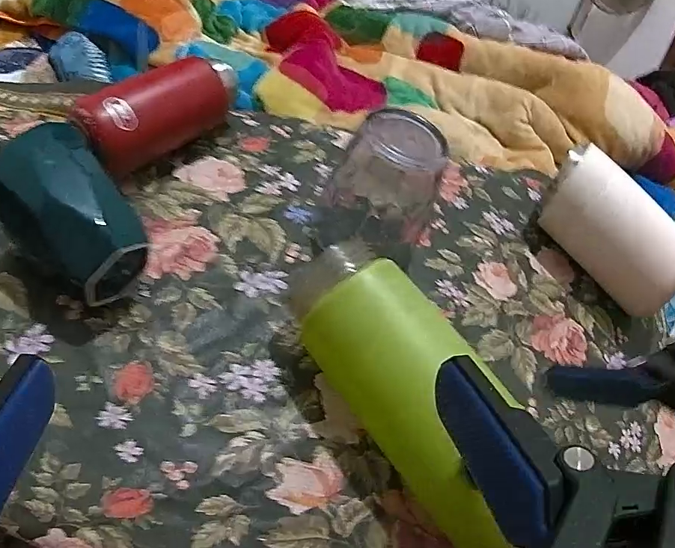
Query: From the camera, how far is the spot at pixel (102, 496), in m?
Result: 0.173 meters.
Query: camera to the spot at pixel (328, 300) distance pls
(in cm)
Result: 20.7 centimeters.
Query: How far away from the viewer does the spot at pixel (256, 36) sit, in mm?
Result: 678 millimeters.
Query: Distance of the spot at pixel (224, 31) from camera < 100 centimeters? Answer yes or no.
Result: Yes.
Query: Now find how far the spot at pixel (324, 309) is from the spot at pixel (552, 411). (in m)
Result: 0.180 meters.
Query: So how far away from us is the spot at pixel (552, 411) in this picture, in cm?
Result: 27.1 centimeters.
